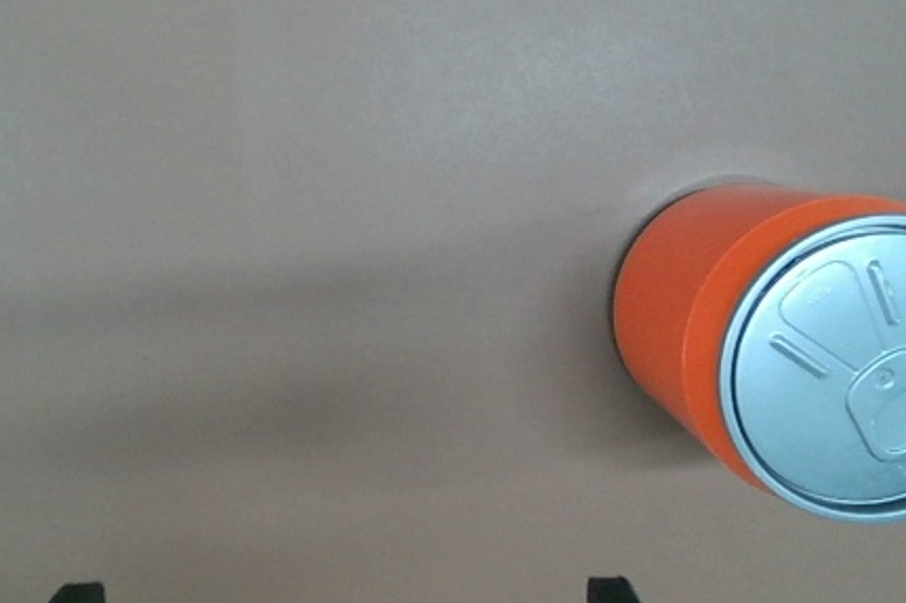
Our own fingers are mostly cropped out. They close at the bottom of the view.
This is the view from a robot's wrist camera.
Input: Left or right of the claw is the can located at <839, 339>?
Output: Right
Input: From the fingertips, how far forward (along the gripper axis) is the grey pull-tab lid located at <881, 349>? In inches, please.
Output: Around 10.1 in
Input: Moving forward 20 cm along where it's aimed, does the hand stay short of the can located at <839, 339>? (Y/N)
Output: Y
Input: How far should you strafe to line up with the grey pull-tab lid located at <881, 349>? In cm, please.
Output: Right: 26.3 cm
